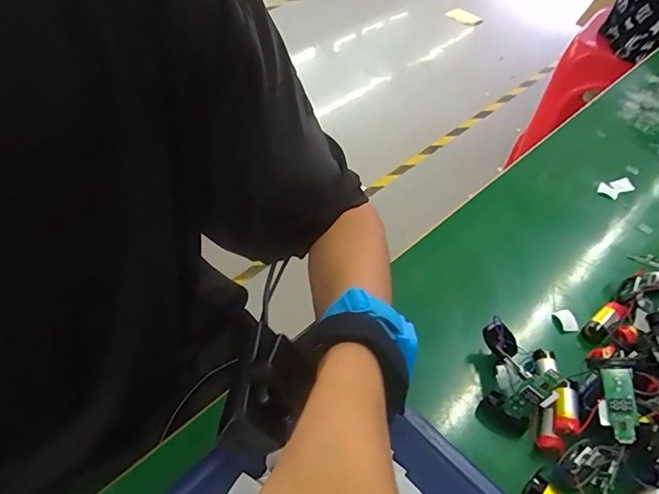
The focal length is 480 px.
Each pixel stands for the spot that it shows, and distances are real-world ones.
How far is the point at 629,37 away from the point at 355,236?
1.17 m

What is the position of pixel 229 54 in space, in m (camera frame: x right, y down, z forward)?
(-0.052, -0.100, 0.249)

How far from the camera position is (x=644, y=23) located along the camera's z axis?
3.645 feet

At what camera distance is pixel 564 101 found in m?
1.47

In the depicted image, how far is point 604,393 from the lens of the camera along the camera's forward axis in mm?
305

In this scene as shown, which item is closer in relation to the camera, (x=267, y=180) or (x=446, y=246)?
(x=267, y=180)

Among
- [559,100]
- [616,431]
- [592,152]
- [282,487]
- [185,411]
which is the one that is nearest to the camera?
[282,487]

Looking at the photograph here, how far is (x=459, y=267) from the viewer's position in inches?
16.95

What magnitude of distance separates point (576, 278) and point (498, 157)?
1450mm

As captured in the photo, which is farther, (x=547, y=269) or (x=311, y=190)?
(x=547, y=269)

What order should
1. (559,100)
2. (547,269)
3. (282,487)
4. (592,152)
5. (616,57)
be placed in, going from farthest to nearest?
(559,100), (616,57), (592,152), (547,269), (282,487)

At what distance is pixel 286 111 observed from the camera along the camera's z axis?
296mm

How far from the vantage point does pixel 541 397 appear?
311mm

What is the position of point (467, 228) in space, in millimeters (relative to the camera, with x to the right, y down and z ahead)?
(131, -18, 460)

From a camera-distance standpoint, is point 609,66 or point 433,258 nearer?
point 433,258

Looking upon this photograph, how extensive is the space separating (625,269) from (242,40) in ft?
1.17

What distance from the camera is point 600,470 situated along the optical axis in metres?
0.31

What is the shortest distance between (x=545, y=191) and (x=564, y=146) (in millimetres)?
84

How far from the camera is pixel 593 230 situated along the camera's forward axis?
46.0 centimetres

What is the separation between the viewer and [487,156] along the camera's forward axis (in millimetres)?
1807

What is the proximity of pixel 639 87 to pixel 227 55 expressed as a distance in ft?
1.90

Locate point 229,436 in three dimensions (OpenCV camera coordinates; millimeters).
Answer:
(-49, 93, 235)

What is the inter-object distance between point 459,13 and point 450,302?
237.4 centimetres
